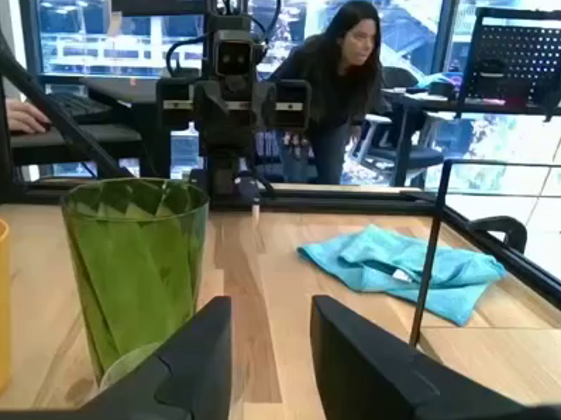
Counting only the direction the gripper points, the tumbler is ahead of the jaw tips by 14 centimeters.
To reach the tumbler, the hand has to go left.
